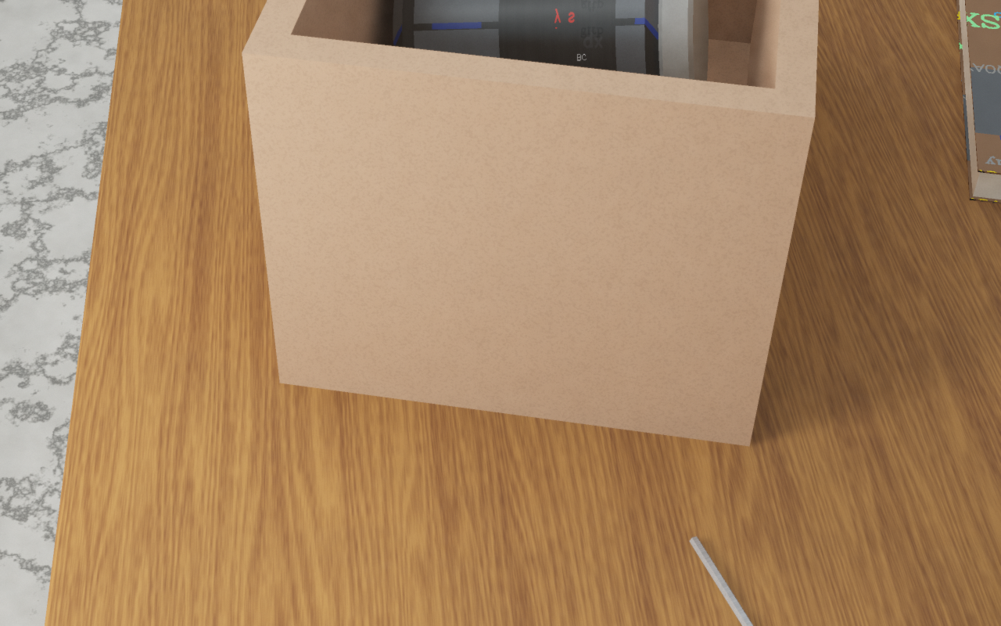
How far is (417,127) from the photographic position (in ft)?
1.85

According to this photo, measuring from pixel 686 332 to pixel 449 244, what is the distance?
0.324 ft

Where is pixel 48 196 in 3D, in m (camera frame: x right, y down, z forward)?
(-0.488, -0.126, 1.701)

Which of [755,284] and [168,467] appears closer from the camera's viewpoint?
[755,284]

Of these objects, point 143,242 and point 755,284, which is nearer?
point 755,284

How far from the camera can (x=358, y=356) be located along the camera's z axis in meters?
0.65

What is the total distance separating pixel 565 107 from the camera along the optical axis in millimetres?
547

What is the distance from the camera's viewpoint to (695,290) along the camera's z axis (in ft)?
1.96

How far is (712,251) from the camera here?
0.58m

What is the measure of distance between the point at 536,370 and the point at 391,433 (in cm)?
6.7

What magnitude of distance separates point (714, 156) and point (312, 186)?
0.15 m

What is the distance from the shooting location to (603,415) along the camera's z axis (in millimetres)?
654

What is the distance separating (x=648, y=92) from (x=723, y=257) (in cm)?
7.6

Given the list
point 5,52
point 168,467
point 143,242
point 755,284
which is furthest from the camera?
point 5,52

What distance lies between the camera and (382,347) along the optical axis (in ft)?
2.12

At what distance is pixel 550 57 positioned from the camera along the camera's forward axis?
2.240 feet

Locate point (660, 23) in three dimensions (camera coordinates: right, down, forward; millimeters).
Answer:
(68, -123, 673)

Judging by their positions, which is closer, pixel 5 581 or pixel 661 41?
pixel 661 41

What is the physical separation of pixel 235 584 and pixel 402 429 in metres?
0.10

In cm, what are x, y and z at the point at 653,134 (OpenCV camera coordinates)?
(5.3, -6.2, 54.9)

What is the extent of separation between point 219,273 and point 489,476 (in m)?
0.17

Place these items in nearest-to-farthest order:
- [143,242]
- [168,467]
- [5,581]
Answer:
[168,467], [143,242], [5,581]

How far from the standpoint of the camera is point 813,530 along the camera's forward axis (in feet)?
2.04
